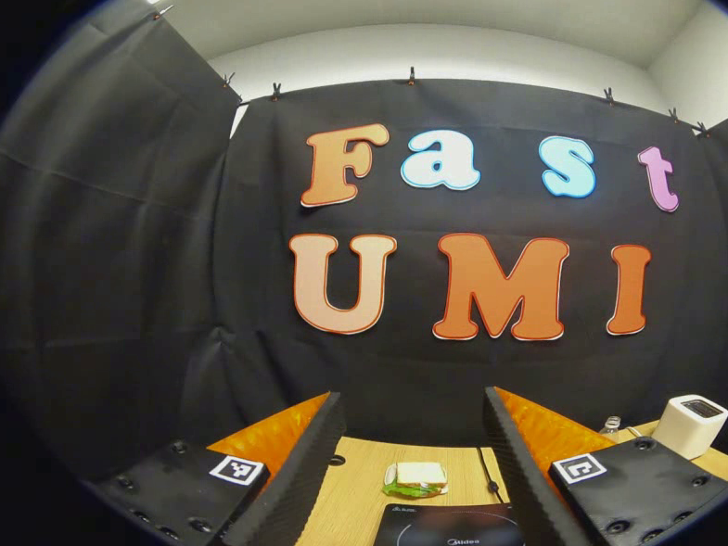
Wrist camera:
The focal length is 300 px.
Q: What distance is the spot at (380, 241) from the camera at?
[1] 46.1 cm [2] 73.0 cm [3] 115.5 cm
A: [2]
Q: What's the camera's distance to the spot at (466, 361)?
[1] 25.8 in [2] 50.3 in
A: [1]
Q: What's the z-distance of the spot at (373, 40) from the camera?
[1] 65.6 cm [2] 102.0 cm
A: [2]
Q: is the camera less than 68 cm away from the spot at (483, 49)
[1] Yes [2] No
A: [2]
